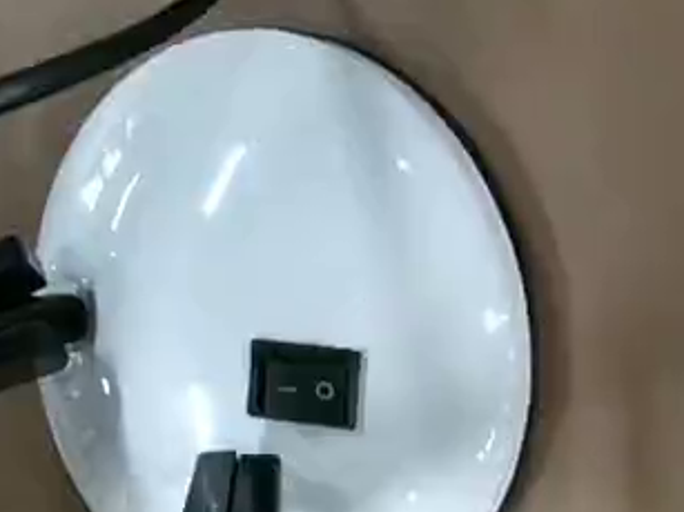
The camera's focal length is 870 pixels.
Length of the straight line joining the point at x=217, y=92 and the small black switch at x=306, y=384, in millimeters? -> I get 67 mm.
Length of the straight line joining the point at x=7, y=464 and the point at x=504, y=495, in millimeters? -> I get 162 mm.
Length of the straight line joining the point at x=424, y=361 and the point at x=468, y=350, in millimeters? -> I get 10 mm.
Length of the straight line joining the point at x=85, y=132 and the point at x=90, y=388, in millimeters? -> I get 64 mm.
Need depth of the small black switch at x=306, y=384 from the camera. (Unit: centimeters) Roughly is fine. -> That's 19 cm.
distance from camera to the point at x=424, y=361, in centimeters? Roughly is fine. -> 17 cm, roughly.
